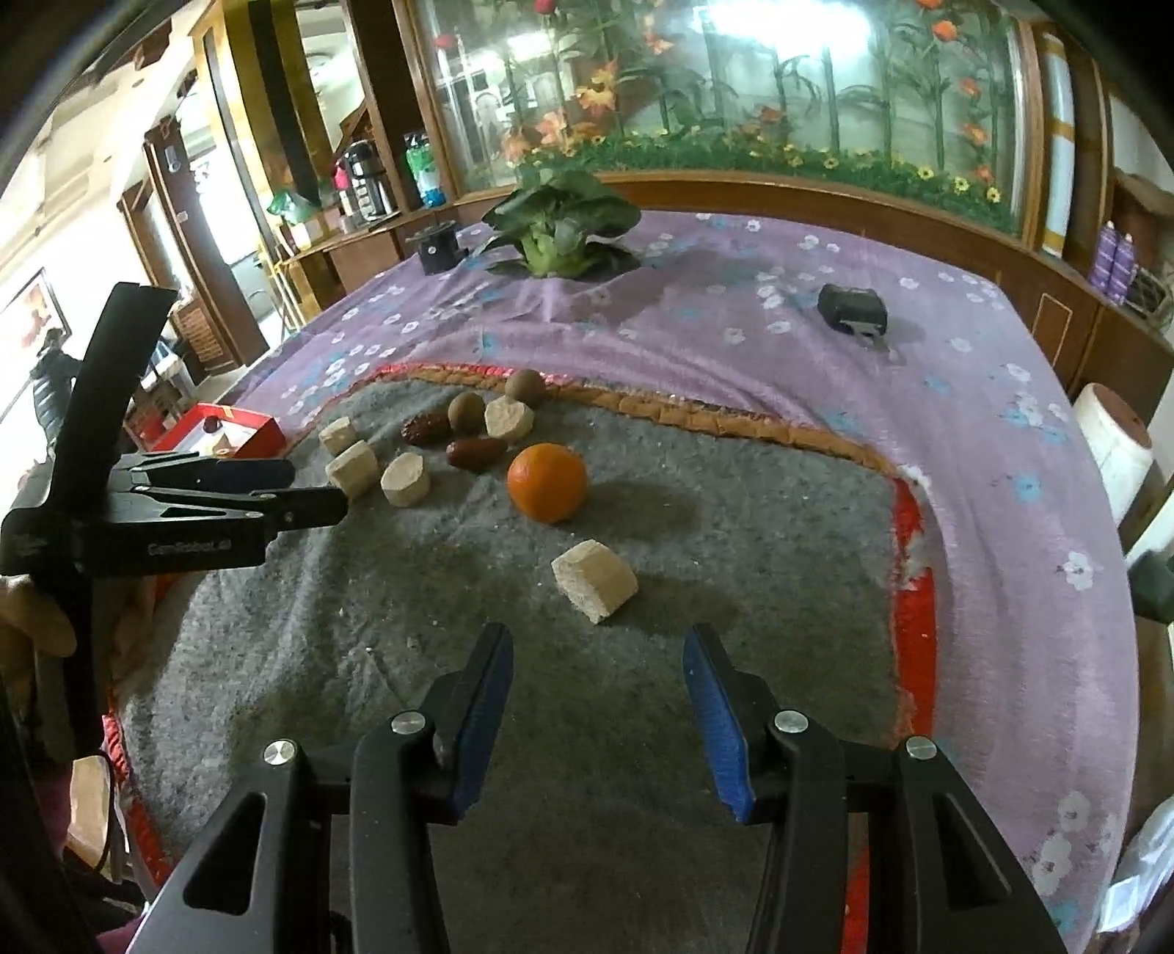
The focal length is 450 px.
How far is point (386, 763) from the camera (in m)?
0.06
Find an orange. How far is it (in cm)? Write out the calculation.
Pixel: (548, 475)
Opposite edges: (507, 483), (587, 483)
Size in pixels = 587 - 507 = 80 px
Real size: about 3.4 cm
Depth = focal length * real size / size in pixels = 450 * 3.4 / 80 = 19.1 cm
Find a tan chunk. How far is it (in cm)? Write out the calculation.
Pixel: (593, 577)
Opposite edges: (569, 549), (619, 606)
Size in pixels = sqrt((619 - 569)^2 + (606 - 549)^2) = 76 px
Real size: about 2.6 cm
Depth = focal length * real size / size in pixels = 450 * 2.6 / 76 = 15.4 cm
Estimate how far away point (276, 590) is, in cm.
20.0
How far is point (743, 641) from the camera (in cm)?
15.2
